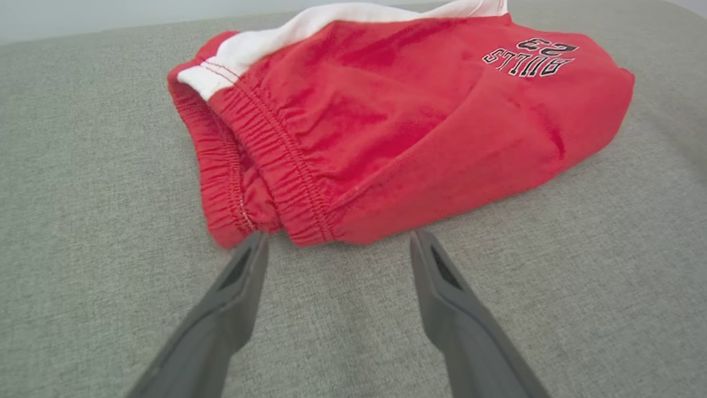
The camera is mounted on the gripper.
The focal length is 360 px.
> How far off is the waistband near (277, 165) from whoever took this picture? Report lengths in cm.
It's 14.1 centimetres away.
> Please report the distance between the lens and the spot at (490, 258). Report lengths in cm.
17.2 centimetres or so.
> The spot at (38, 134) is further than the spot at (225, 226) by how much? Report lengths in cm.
By about 4.3 centimetres.
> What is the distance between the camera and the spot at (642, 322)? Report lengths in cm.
That's 16.8 centimetres.
